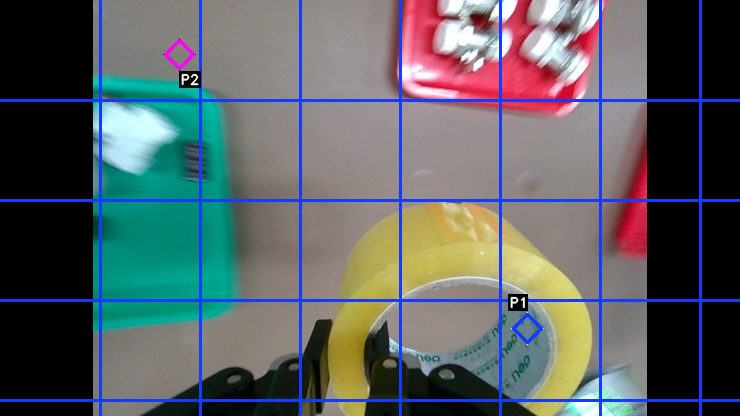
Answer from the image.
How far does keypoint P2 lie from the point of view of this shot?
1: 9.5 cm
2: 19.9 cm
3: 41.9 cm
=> 3
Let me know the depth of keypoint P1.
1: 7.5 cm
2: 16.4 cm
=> 2
